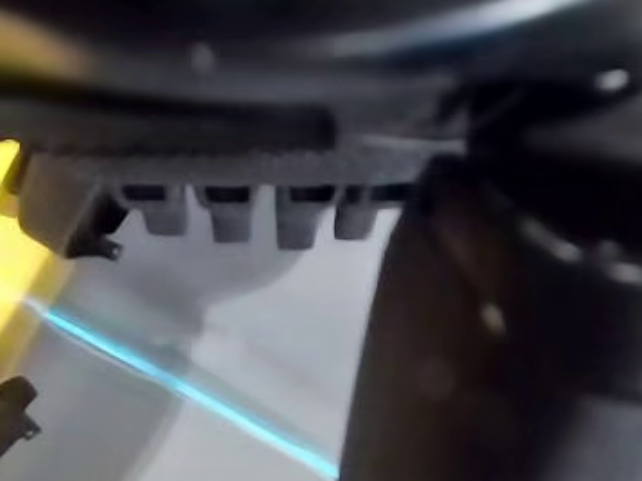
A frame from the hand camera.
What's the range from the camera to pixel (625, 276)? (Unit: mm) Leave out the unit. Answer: 47
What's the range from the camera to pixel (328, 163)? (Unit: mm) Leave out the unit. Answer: 67
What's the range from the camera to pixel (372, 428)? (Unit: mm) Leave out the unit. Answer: 64
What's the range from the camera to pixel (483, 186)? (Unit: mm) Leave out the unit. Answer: 54
